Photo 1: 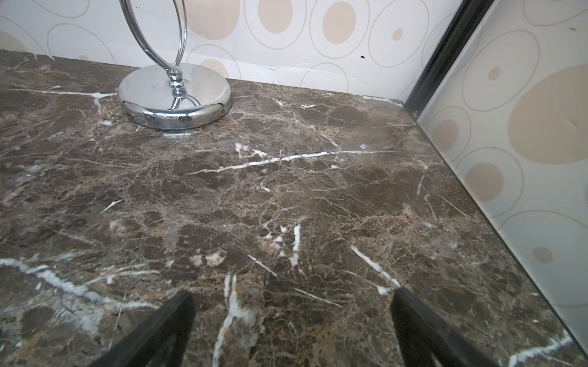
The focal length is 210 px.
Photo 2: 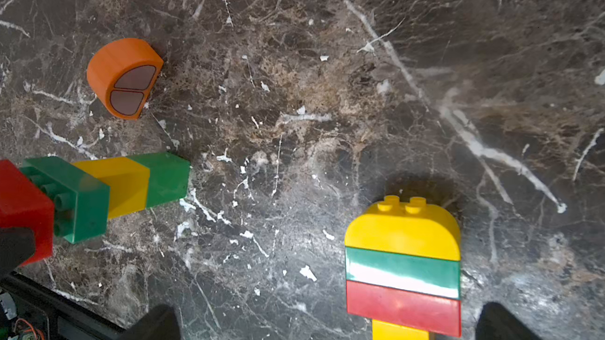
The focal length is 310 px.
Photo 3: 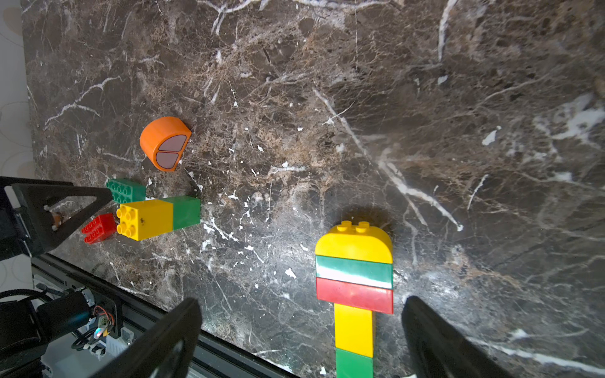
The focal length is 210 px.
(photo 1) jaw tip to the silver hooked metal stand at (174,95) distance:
29.0 cm.
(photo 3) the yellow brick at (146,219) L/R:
Left.
